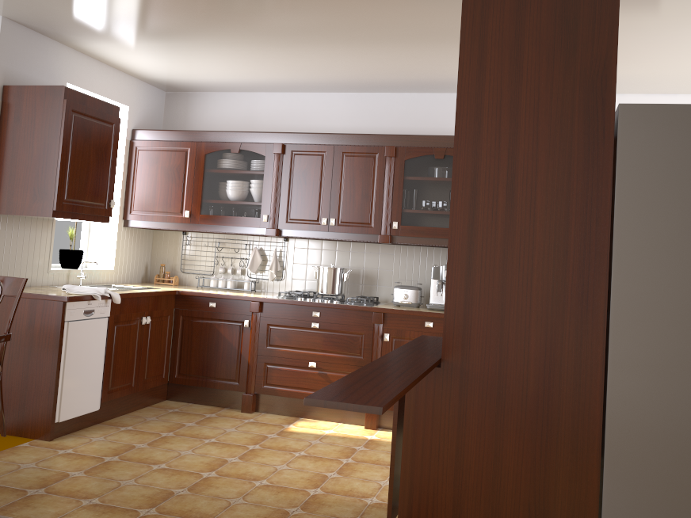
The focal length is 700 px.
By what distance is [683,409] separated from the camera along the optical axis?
2.37m

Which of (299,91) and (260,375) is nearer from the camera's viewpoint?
(260,375)

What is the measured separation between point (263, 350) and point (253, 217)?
98 centimetres

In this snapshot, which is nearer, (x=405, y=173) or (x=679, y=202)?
(x=679, y=202)

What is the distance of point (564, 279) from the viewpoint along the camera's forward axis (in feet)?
8.11

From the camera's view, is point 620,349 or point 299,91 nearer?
point 620,349

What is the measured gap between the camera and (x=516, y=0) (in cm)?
253

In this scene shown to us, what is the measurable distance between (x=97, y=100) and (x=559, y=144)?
3075 millimetres

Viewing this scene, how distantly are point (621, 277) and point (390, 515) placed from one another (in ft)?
4.10

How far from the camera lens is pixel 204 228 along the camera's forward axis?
5.34m

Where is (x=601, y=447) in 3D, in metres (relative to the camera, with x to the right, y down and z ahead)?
(0.88, 0.64, 2.43)

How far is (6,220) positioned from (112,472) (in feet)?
5.80

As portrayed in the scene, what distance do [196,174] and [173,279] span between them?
3.03ft

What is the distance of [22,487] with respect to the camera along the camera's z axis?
10.8 ft

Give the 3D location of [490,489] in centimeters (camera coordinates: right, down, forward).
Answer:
(52, 81, 254)

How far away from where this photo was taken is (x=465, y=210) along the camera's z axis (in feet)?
8.43

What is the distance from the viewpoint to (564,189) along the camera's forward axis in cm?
247

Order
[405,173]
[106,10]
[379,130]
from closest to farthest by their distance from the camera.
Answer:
[106,10]
[405,173]
[379,130]

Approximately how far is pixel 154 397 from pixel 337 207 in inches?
73.7

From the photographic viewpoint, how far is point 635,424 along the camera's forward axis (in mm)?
2407

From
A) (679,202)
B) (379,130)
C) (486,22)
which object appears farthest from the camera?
(379,130)

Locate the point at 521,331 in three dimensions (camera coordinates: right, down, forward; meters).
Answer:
(0.63, 0.26, 2.51)

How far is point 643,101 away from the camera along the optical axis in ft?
16.1
